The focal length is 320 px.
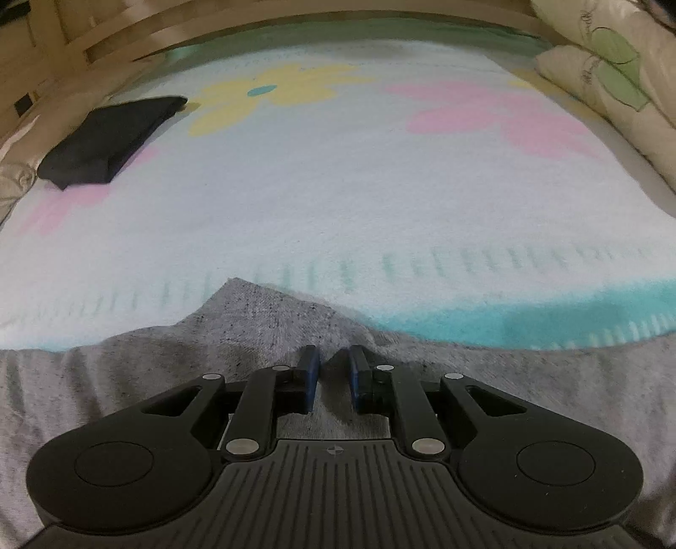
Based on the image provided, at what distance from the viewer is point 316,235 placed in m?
0.224

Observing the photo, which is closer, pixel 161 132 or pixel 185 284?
pixel 185 284

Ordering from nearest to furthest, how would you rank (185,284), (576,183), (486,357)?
(486,357)
(185,284)
(576,183)

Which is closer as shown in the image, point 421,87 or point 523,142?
point 523,142

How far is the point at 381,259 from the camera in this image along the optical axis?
207mm

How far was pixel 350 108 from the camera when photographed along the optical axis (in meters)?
0.351

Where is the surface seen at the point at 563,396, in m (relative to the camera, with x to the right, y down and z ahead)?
(0.121, 0.058, 0.126)

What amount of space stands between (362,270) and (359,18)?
969mm

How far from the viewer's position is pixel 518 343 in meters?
0.161

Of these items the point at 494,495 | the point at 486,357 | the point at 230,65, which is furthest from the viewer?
the point at 230,65

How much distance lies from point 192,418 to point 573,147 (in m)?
0.468

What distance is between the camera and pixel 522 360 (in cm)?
13.8

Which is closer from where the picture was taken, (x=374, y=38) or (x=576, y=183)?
(x=576, y=183)

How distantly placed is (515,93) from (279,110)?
384 millimetres

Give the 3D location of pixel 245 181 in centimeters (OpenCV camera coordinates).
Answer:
(-8.2, -9.7, 27.2)

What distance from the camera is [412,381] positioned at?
90 millimetres

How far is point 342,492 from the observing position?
1.94 inches

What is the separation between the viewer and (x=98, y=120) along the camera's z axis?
1.260 feet

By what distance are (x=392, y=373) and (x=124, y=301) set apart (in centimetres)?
20.7

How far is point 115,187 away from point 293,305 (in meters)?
0.316

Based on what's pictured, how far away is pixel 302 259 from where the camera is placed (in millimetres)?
212

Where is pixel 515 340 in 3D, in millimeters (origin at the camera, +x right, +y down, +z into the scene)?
(108, 32, 163)

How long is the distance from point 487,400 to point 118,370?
0.604 feet
